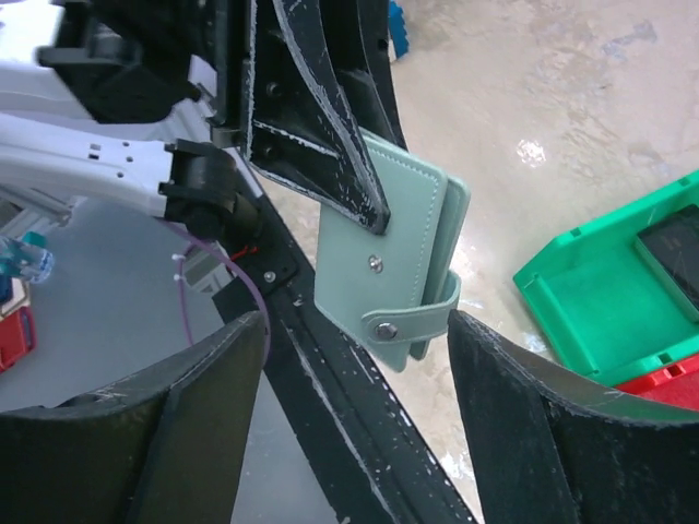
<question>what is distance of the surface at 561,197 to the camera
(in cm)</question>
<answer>44.2 cm</answer>
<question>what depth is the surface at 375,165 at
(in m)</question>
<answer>0.179 m</answer>
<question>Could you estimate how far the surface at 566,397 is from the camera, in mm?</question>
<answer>74 mm</answer>
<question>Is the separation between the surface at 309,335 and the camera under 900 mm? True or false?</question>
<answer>true</answer>
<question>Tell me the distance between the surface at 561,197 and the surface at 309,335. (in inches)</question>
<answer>12.1 in</answer>
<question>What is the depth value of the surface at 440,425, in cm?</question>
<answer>41.3 cm</answer>
